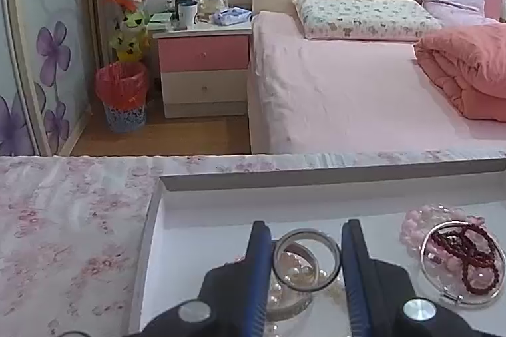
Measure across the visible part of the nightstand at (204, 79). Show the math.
Real size ≈ 45.9 cm
Endpoints: (201, 22), (206, 115)
Size in pixels = √((206 − 201)² + (115 − 22)²) = 93 px
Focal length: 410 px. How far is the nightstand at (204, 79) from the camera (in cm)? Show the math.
Distance from the camera = focal length × real size ÷ size in pixels = 410 × 45.9 ÷ 93 = 202.4 cm
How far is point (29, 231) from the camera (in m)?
0.28
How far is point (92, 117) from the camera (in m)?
1.96
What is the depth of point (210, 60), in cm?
188.2
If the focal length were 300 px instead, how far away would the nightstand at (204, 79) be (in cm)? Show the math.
Distance from the camera = focal length × real size ÷ size in pixels = 300 × 45.9 ÷ 93 = 148.1 cm
